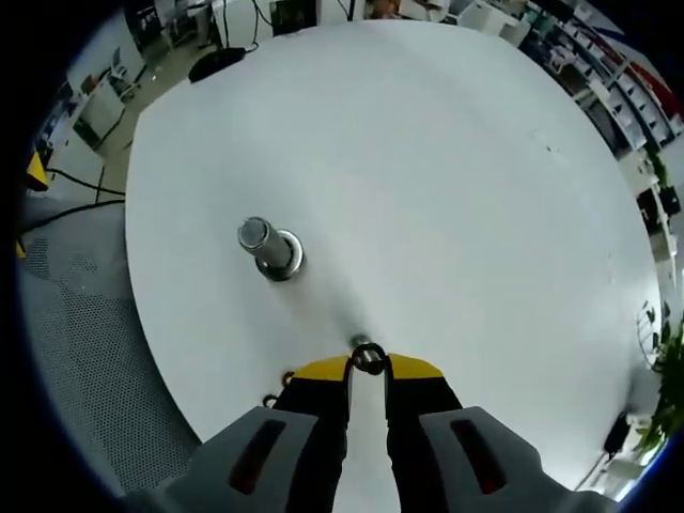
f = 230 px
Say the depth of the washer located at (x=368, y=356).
11.3 cm
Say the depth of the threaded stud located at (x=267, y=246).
11.0 cm
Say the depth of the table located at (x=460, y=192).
19.8 cm
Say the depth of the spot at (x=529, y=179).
21.7 cm
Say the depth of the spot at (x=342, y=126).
20.6 cm
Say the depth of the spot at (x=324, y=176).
19.0 cm
